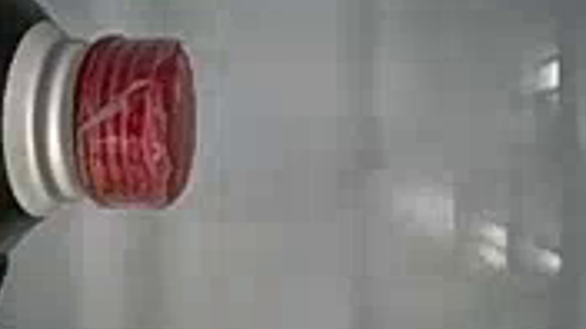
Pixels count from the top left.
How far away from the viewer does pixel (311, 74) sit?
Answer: 11.8in
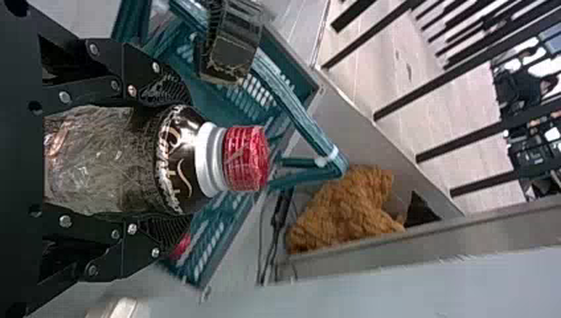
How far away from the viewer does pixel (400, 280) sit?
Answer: 7.7in
